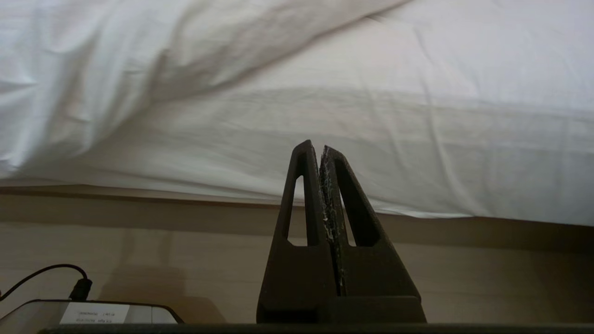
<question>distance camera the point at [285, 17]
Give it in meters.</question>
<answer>0.335</answer>
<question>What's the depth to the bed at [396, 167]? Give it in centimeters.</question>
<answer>43.2</answer>
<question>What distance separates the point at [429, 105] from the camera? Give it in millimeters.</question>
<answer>375</answer>
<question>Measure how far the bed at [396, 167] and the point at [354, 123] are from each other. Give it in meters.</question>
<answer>0.097</answer>
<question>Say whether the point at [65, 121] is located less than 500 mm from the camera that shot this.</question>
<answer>Yes.</answer>
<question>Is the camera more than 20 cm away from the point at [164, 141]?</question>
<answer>Yes.</answer>
